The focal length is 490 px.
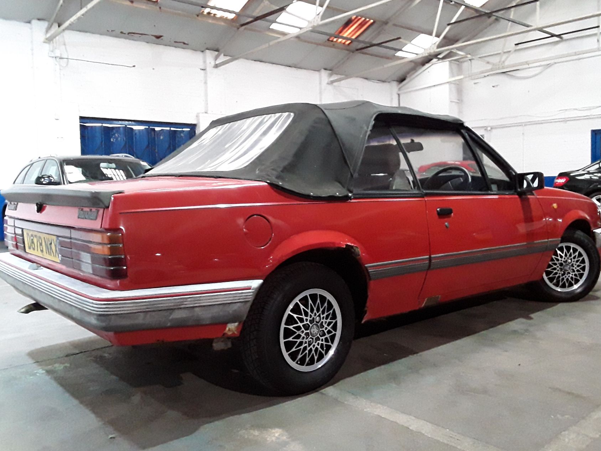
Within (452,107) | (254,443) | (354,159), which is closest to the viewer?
(254,443)

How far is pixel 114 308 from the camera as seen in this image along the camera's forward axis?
1930 millimetres

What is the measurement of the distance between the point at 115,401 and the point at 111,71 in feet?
33.7

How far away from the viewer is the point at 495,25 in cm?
1570

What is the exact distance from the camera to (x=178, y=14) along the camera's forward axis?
437 inches

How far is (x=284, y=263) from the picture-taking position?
234cm

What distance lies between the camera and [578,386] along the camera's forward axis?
244cm

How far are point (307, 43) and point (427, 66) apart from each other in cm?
501

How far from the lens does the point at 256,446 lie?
1.95 meters

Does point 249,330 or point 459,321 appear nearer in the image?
point 249,330

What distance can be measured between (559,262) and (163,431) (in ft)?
11.1

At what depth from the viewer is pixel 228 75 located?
13.0m

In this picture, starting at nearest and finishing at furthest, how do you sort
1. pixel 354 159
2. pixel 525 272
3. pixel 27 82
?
pixel 354 159 → pixel 525 272 → pixel 27 82

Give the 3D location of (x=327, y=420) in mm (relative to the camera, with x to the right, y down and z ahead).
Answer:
(119, 853, 2145)

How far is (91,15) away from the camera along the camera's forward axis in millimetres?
10355

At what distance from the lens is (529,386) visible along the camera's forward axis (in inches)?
96.9

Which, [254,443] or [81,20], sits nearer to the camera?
[254,443]

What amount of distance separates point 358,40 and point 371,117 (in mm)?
12025

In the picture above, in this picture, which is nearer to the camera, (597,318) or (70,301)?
(70,301)

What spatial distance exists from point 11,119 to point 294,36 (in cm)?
602

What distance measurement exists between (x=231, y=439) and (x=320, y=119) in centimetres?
164

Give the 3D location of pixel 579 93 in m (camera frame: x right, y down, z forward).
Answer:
(8.08, -3.82, 14.07)

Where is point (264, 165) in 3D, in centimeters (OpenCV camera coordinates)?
(-18, -29, 241)
